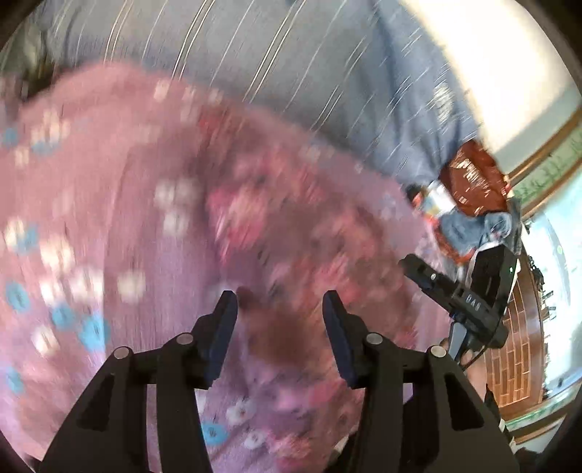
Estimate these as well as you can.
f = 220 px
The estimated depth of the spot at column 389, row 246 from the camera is 13.4 inches.
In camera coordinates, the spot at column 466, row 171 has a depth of 20.1 inches.
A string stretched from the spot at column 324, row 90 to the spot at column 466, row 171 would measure 20.7 inches.
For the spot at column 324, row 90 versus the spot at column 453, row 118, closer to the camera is the spot at column 324, row 90.
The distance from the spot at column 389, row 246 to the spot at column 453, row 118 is 20.1 inches.
